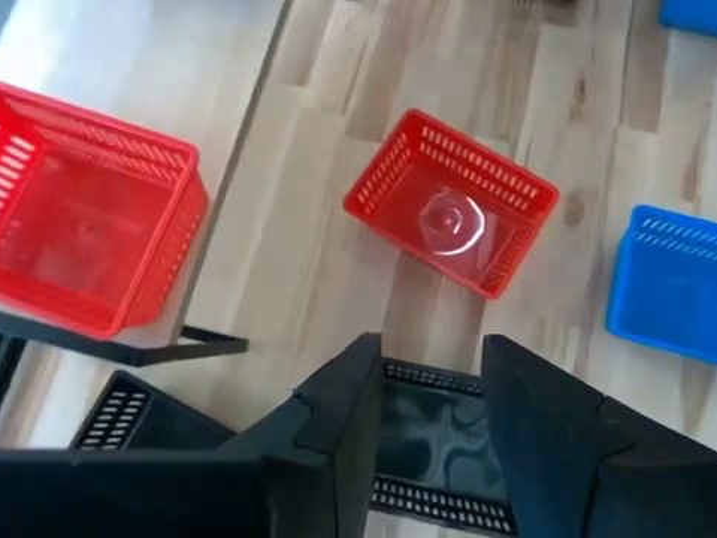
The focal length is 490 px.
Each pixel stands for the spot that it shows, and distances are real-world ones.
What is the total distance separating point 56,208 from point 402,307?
0.279m

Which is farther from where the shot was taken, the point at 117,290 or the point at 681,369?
the point at 681,369

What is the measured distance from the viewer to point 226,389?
450 mm

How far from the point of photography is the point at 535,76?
1.613ft

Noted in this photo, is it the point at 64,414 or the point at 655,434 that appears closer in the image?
the point at 655,434

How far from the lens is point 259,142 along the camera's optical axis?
50.3cm

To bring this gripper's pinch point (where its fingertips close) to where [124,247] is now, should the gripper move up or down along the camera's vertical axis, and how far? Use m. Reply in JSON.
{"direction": "up", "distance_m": 0.034}

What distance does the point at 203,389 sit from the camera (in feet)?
1.481

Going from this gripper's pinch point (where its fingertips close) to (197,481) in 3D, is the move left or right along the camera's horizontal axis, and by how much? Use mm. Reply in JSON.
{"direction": "left", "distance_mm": 30}

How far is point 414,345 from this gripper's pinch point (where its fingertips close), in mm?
340

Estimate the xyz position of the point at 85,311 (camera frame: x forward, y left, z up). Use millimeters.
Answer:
(287, 155, -24)

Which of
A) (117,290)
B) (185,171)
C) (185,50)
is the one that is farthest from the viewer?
(185,50)

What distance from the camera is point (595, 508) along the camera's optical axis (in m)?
0.058

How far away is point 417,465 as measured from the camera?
417 millimetres

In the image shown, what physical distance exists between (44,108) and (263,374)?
0.864ft

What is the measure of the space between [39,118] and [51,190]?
0.050 m

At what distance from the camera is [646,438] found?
5.9cm

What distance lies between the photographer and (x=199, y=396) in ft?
1.476

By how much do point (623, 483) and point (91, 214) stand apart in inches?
13.96

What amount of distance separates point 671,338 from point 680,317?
22 mm

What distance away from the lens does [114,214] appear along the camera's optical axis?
0.333 m

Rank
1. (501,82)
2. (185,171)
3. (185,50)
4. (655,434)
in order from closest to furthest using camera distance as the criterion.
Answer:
(655,434), (185,171), (185,50), (501,82)

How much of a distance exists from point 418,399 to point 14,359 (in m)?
0.375

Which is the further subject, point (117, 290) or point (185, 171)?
point (117, 290)

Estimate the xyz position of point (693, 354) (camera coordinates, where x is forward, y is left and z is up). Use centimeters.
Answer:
(36.2, -26.7, -6.8)

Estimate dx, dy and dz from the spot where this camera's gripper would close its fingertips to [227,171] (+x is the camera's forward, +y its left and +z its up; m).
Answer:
(0.228, 0.107, 0.086)

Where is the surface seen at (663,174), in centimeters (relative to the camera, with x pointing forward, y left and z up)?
(45.6, -30.3, 9.4)
